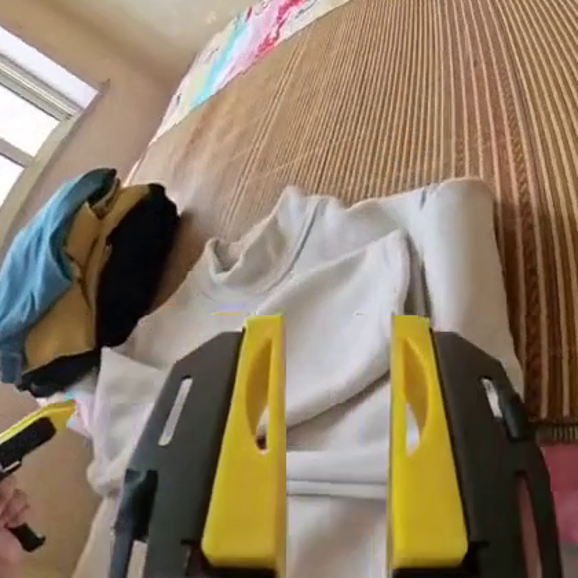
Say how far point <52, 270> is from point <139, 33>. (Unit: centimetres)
Roughly 181.6 cm in a straight line.
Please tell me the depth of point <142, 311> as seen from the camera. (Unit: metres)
The camera is 0.614 m from point <142, 311>.
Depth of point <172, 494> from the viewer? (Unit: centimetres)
6.6 cm or so.
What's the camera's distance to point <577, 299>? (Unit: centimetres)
About 18.7 cm.
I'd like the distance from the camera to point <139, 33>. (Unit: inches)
Depth: 66.3 in.
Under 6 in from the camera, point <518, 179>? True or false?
False.
